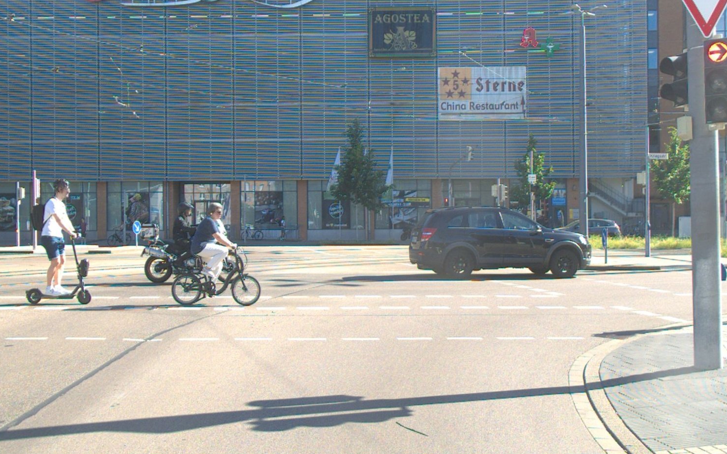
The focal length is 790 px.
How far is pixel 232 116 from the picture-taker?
62517mm

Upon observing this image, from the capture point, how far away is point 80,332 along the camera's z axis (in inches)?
397

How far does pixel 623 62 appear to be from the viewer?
62635 millimetres

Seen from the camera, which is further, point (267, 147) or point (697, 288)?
point (267, 147)

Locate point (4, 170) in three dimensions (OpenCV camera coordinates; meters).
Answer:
(-28.57, -4.28, 62.26)

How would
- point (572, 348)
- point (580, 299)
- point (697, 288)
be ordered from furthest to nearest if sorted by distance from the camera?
1. point (697, 288)
2. point (580, 299)
3. point (572, 348)

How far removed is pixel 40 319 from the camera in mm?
11369

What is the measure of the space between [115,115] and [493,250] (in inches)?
1954

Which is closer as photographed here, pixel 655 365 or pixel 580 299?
pixel 655 365

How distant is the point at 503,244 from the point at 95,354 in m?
12.7

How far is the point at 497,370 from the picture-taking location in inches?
325

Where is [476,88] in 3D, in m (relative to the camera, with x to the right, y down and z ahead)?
(8.90, -10.42, 62.44)

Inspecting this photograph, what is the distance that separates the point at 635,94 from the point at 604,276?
46790 millimetres

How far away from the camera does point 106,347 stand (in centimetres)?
907

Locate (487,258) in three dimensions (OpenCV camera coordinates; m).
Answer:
(3.05, 0.73, 19.51)

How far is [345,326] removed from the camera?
439 inches

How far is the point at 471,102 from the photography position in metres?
62.4

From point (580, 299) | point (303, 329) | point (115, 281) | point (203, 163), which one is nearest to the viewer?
point (303, 329)

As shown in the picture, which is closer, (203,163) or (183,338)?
(183,338)

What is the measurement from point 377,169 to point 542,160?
13038 mm

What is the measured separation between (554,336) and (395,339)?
2.20 meters

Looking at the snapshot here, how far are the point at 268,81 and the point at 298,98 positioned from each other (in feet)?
9.43

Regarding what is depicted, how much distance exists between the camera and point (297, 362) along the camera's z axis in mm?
8496
